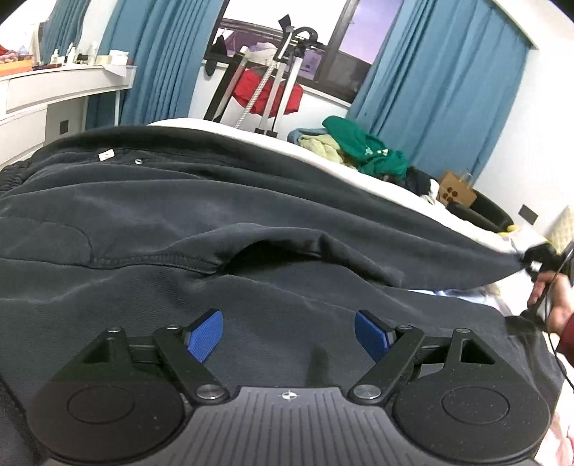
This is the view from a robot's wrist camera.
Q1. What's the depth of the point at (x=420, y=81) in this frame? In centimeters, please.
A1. About 150.9 centimeters.

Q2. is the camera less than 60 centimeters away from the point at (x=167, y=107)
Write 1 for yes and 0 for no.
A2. 0

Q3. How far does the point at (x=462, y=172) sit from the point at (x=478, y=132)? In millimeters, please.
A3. About 464 millimeters apart.

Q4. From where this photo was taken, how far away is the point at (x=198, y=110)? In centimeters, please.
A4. Somewhere near 166.3 centimeters.

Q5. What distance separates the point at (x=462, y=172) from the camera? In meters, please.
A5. The depth is 1.718 meters.

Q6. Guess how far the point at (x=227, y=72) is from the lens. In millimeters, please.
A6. Close to 899 millimeters.

